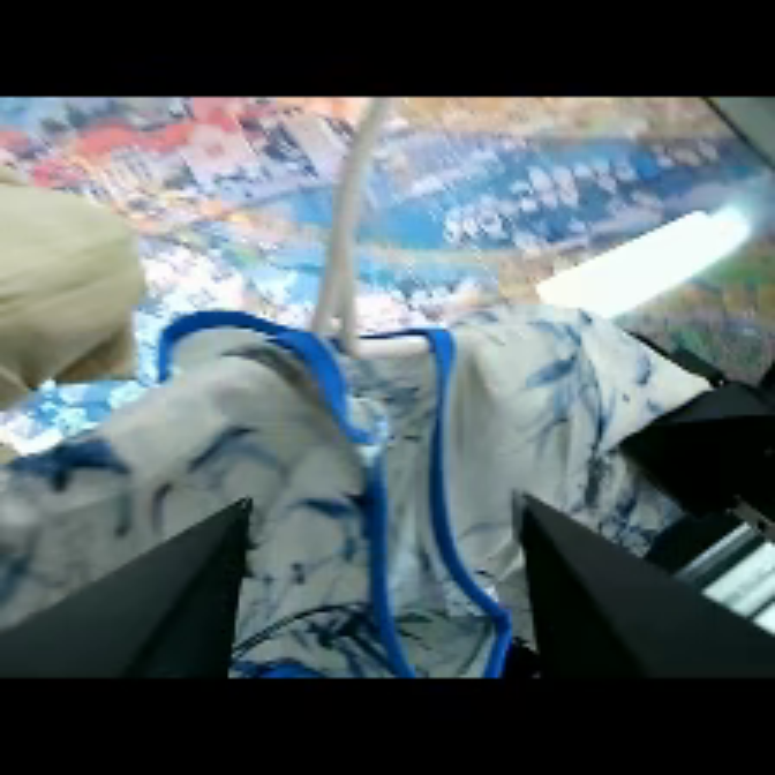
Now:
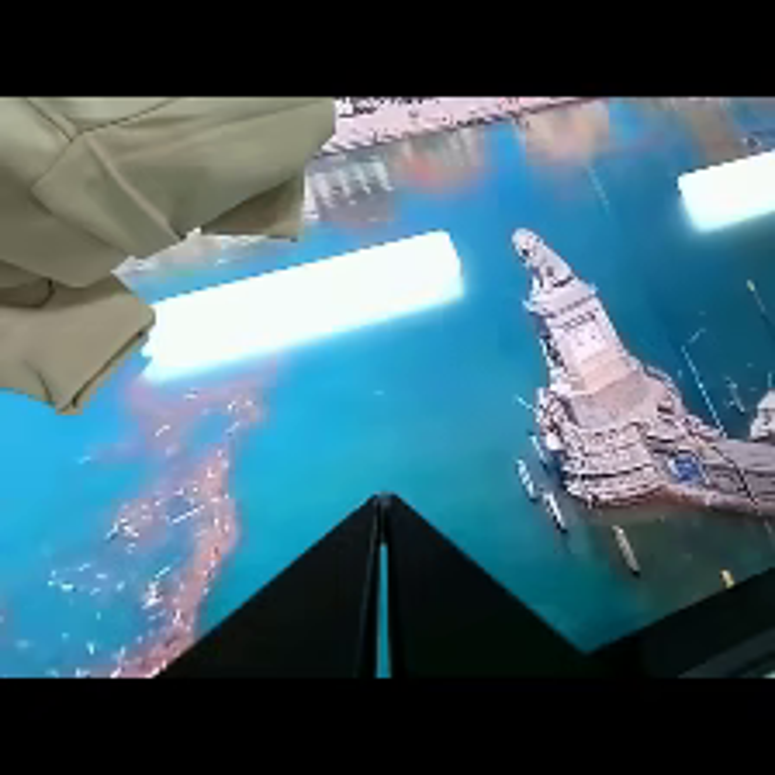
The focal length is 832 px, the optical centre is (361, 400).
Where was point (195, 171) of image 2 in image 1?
[36, 333]
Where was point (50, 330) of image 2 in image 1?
out of view
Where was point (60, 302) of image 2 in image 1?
out of view
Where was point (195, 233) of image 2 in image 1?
[48, 384]
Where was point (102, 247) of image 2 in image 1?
out of view
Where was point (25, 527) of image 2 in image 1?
out of view
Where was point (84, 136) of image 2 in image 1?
out of view
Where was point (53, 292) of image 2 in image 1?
out of view
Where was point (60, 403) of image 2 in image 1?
out of view
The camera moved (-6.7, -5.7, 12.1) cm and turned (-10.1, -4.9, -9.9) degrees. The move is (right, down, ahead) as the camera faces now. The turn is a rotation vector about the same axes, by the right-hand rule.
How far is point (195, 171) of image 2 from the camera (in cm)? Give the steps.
Match in image 1: (36, 333)
Lens distortion: small
Corrected for the turn = (36, 333) rotated by (10.1, 4.9, 9.9) degrees = (134, 136)
Parallax in x = 134 - 195 = -61 px
Pixels from centre = 134 - 361 = -227 px
Depth = (focal length * move right - pixels from centre * move ahead) / parallax = (832 * (-6.7) - (-227) * 12.1) / (-61) = (-5574.4 - (-2746.7)) / (-61) = -2827.7 / (-61) = 46.4 cm
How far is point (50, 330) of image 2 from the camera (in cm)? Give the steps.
Match in image 1: out of view, so can't triangulate
Depth ~ 49.0 cm
